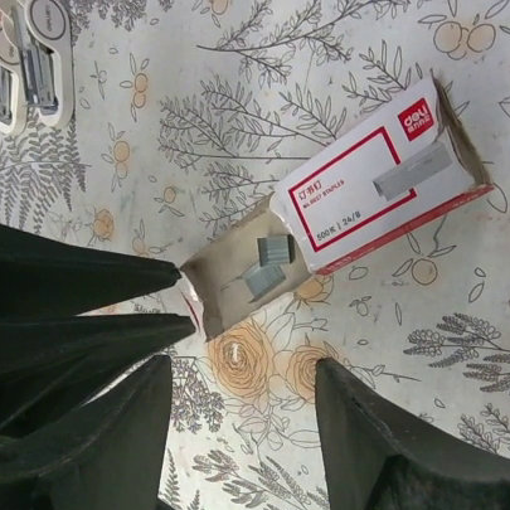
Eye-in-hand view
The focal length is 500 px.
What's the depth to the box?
16.0 centimeters
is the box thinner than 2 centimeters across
no
